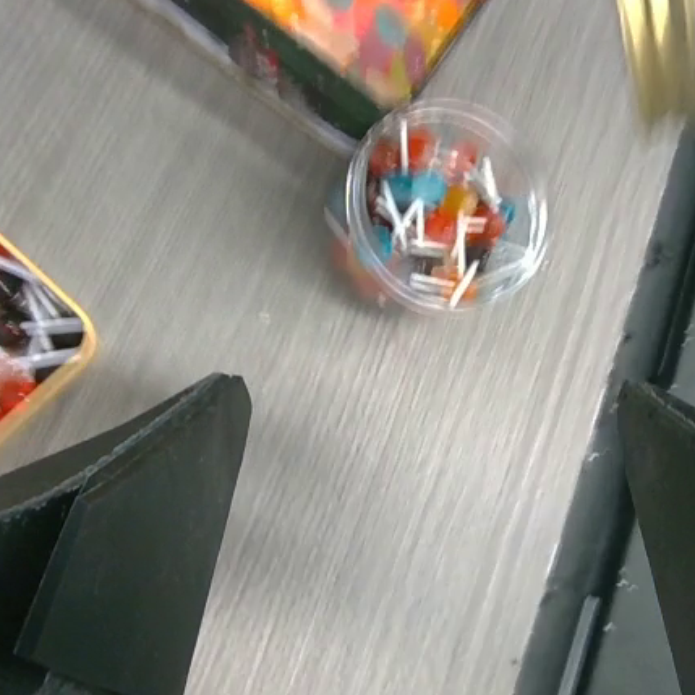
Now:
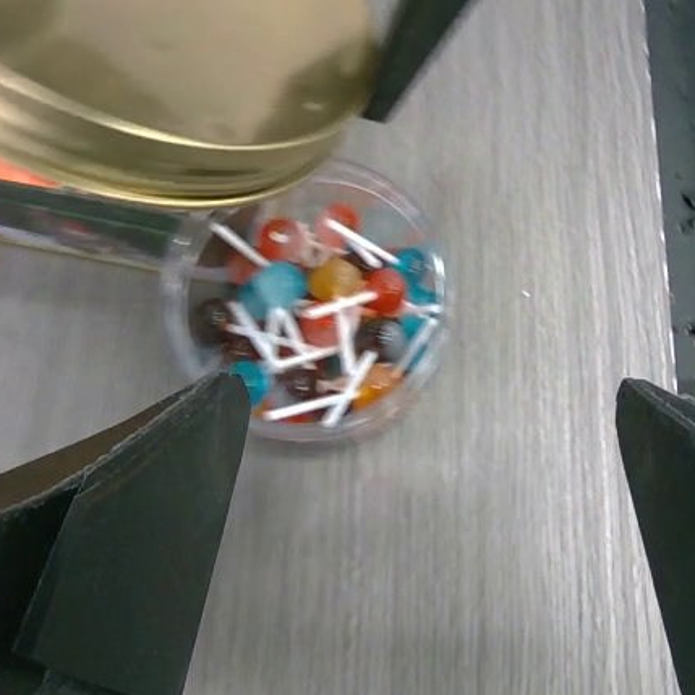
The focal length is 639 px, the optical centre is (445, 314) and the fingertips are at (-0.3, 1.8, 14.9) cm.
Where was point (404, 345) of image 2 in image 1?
[491, 268]
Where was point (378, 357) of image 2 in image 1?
[478, 267]
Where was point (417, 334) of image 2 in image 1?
[500, 265]
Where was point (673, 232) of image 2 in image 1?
[641, 265]
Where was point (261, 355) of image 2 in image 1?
[394, 229]
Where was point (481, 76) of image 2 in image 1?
[573, 88]
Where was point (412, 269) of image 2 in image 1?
[508, 213]
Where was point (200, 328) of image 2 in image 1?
[362, 191]
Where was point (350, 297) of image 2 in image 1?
[467, 216]
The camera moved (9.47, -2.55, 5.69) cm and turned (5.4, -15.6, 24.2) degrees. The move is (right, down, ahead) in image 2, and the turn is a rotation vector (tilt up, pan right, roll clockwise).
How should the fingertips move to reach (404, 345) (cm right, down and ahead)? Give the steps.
Match in image 1: (491, 268)
Lens distortion: small
Corrected for the turn = (491, 268) rotated by (-5.4, 15.6, -24.2) degrees = (656, 273)
Disparity in x = 656 − 404 = 252 px
Pixels from centre = 656 − 445 = 211 px
Depth = (focal length × move right − pixels from centre × move ahead) / disparity = (639 × 9.47 − 211 × 5.69) / 252 = (6051.33 − 1200.59) / 252 = 4850.74 / 252 = 19.2 cm
Right of the camera = (x − centre x) × depth / focal length = (404 − 445) × 19.2 / 639 = -1.2 cm
Down from the camera = (y − centre y) × depth / focal length = (345 − 314) × 19.2 / 639 = 0.9 cm
From the fingertips = (right, down, depth) − fingertips = (-1.2, 0.9, 19.2) − (-0.3, 1.8, 14.9) = (-0.9, -0.9, 4.3) cm
Would closing now pinch that exact spot? no
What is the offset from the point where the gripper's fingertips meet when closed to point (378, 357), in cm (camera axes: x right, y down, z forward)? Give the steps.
Match in image 1: (478, 267)
Lens distortion: small
Corrected for the turn = (478, 267) rotated by (-5.4, 15.6, -24.2) degrees = (643, 278)
Disparity in x = 643 − 378 = 265 px
Pixels from centre = 643 − 445 = 198 px
Depth = (focal length × move right − pixels from centre × move ahead) / disparity = (639 × 9.47 − 198 × 5.69) / 265 = (6051.33 − 1126.62) / 265 = 4924.71 / 265 = 18.6 cm
Right of the camera = (x − centre x) × depth / focal length = (378 − 445) × 18.6 / 639 = -2.0 cm
Down from the camera = (y − centre y) × depth / focal length = (357 − 314) × 18.6 / 639 = 1.3 cm
From the fingertips = (right, down, depth) − fingertips = (-2.0, 1.3, 18.6) − (-0.3, 1.8, 14.9) = (-1.7, -0.5, 3.7) cm
Would closing now pinch that exact spot? no
